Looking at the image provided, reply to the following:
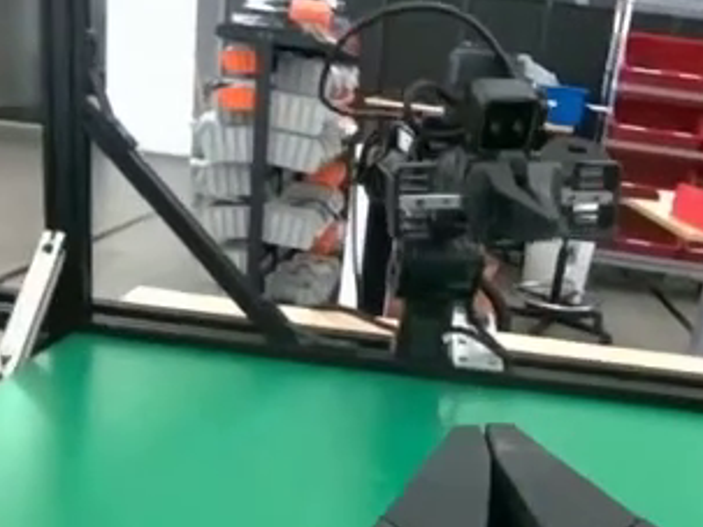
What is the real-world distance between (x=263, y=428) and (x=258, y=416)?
0.065 feet

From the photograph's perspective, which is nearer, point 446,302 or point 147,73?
point 446,302

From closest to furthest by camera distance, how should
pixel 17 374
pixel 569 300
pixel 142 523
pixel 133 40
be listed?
pixel 142 523
pixel 17 374
pixel 569 300
pixel 133 40

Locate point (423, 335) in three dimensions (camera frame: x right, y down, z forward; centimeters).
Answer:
(7.1, 7.1, 73.0)

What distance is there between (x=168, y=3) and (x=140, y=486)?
4676 mm

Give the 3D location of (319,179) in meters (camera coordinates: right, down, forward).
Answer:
(-0.108, -0.289, 2.697)

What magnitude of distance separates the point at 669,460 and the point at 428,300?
264mm

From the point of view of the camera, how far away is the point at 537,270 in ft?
11.22

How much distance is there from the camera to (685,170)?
3642mm

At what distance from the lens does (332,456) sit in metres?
0.56

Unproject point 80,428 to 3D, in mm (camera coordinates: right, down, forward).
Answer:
(-202, 124, 570)

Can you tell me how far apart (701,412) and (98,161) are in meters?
0.64

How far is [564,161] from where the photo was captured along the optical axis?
558mm

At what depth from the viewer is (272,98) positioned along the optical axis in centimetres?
243.9

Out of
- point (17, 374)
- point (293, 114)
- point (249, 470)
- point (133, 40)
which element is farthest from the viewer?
point (133, 40)

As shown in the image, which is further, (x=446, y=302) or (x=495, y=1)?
(x=495, y=1)

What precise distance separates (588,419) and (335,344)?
9.89 inches

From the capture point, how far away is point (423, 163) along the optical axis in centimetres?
56.8

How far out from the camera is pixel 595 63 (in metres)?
3.69

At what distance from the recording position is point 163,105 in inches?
190.06

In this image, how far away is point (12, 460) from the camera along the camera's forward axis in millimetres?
518

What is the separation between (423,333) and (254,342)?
0.550 ft

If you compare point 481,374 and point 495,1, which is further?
point 495,1
